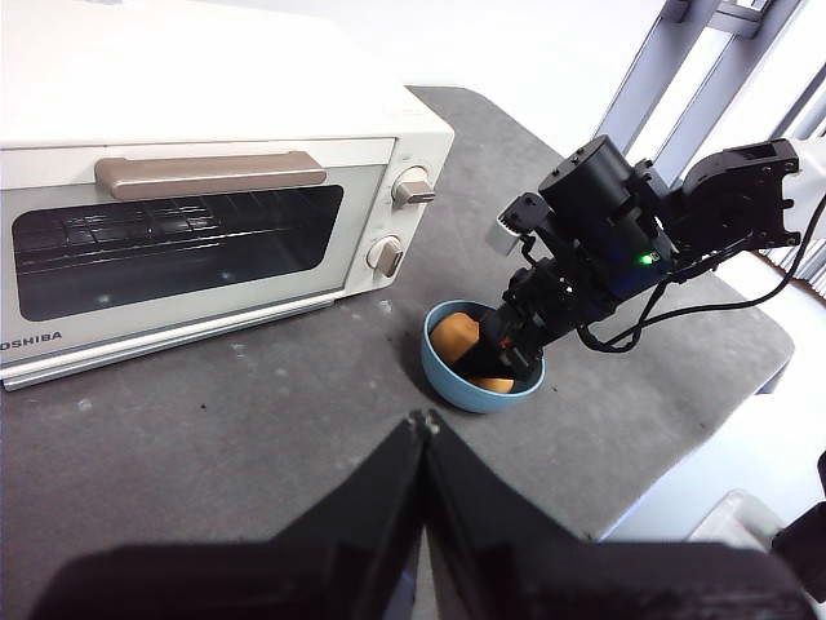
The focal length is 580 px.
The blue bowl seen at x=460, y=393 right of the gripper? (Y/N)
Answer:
Y
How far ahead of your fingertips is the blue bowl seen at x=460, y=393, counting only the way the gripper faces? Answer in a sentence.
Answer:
The approach-axis offset between the TCP and the blue bowl seen at x=460, y=393 is 35.0 centimeters.
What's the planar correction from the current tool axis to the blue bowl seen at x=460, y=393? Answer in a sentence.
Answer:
Aligning the claw with the blue bowl seen at x=460, y=393 in the tool frame takes 3.2 centimeters to the right and 17.6 centimeters down.
